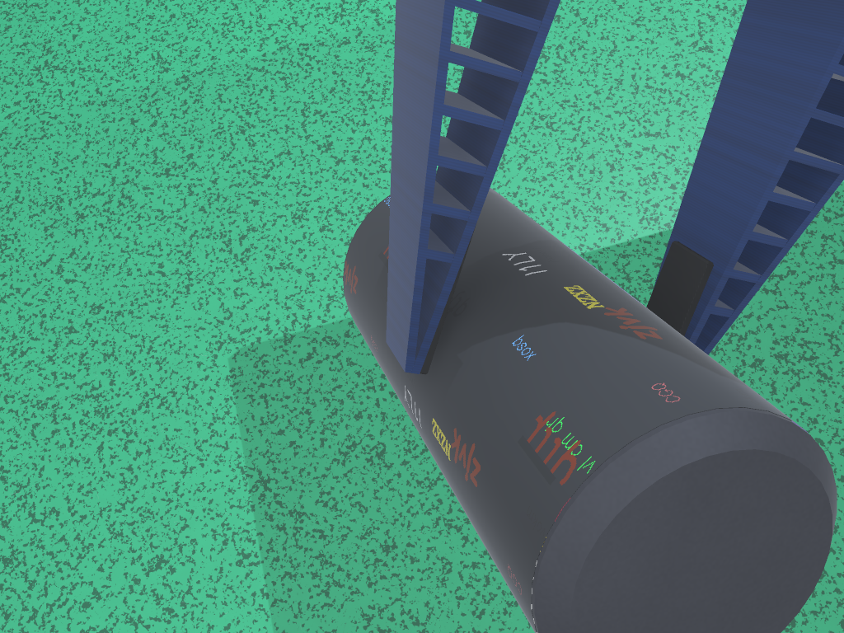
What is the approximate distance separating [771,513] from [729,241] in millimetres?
68

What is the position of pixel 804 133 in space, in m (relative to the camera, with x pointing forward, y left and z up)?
(0.199, -0.081, 0.039)

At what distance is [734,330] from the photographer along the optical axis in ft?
4.296

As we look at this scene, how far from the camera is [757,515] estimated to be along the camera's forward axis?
0.140 m

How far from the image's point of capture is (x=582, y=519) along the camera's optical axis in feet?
0.436

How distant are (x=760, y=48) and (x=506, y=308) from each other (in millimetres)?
77

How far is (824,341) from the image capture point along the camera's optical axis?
1.287 m

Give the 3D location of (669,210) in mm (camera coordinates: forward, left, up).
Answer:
(1407, -372, 159)

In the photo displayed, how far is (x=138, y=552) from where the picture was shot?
4.150 feet

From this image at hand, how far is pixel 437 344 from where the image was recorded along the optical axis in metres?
0.184

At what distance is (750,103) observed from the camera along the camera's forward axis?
0.192 meters

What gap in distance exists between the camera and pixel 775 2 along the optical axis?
0.190 metres

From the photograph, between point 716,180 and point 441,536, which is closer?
point 716,180

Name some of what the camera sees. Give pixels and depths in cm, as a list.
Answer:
- can (602,444): 13.6 cm

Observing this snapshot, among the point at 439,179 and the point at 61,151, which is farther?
the point at 61,151

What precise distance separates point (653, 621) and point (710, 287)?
0.078 m

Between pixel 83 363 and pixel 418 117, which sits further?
pixel 83 363

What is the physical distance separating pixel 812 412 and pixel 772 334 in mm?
121
